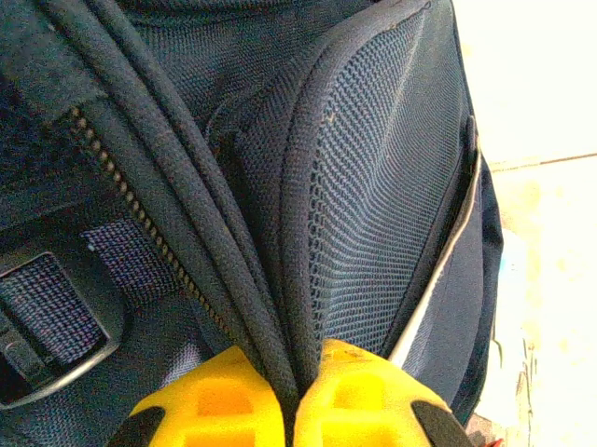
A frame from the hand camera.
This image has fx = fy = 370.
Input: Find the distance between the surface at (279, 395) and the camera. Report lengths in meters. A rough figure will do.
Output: 0.07
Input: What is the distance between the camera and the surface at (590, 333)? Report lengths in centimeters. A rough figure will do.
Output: 59
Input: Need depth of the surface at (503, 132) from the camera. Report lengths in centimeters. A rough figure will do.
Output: 53
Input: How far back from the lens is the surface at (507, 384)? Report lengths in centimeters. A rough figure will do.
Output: 46
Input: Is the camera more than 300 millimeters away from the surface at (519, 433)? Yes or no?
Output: Yes.
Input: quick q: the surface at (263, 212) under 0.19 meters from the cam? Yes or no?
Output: Yes.
